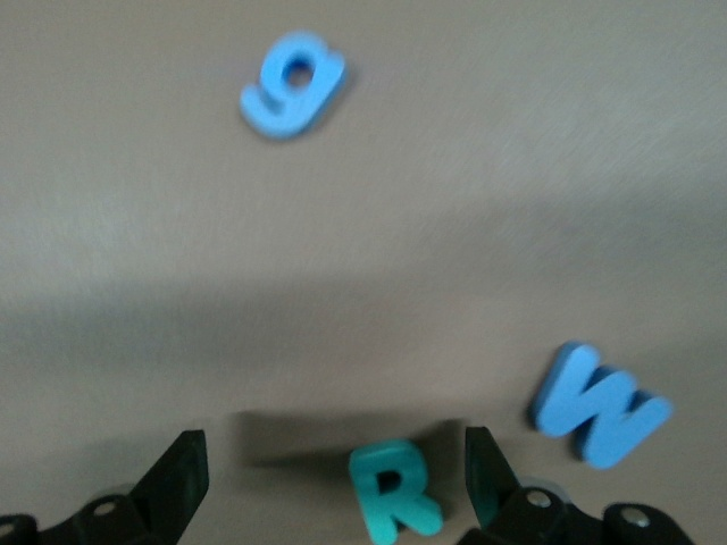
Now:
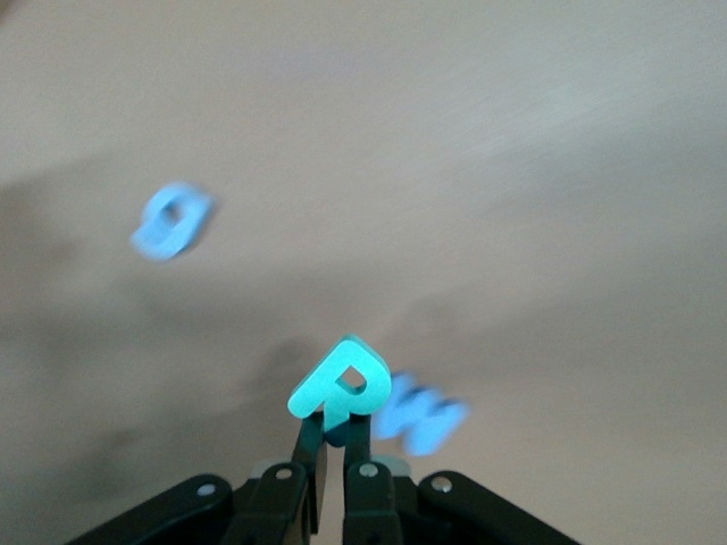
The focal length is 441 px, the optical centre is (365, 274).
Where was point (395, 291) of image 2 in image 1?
[590, 225]
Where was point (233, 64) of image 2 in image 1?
out of view
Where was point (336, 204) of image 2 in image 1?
[524, 92]
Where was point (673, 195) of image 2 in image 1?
out of view
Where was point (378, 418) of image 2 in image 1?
[546, 405]
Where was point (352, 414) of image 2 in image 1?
on the gripper
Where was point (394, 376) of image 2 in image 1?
[571, 348]
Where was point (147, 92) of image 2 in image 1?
out of view
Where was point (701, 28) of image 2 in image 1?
out of view
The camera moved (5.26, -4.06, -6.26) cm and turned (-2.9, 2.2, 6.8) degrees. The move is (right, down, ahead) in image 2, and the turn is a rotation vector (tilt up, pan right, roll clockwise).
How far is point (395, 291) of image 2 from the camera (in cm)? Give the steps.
Match in image 1: (590, 225)
Lens distortion: small
Corrected for the turn = (590, 225) rotated by (2.9, -2.2, -6.8) degrees = (562, 178)
Parallax in x = 562 − 395 = 167 px
Pixels from centre = 562 − 365 = 197 px
Depth = (focal length × move right − pixels from centre × move ahead) ÷ parallax = (441 × 5.26 − 197 × (-6.26)) ÷ 167 = (2319.66 − (-1233.22)) ÷ 167 = 3552.88 ÷ 167 = 21.3 cm
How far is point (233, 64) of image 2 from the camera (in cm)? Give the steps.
Match in image 1: out of view, so can't triangulate
Depth by eye ≈ 19.8 cm
